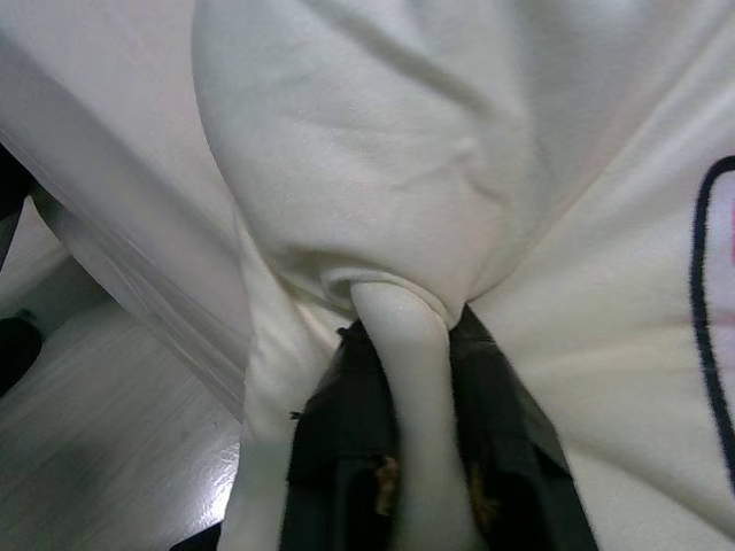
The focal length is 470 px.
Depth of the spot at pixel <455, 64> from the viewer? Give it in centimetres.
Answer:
8.6 cm.
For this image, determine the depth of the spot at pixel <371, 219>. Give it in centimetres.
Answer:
8.1 cm.
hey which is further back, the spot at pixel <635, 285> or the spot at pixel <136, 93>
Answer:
The spot at pixel <136, 93>.
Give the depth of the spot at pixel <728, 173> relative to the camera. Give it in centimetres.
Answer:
10.2 cm.
